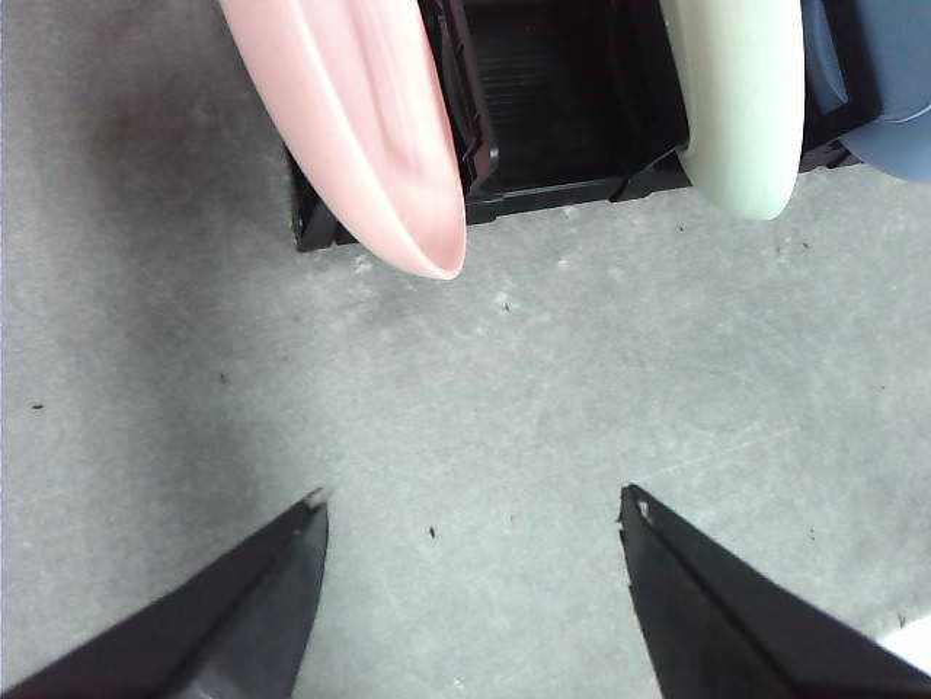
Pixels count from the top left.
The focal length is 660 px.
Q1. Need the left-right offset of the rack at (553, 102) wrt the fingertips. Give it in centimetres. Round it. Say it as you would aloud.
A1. four centimetres right

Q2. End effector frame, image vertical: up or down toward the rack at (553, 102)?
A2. up

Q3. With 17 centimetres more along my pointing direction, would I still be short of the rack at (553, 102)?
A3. yes

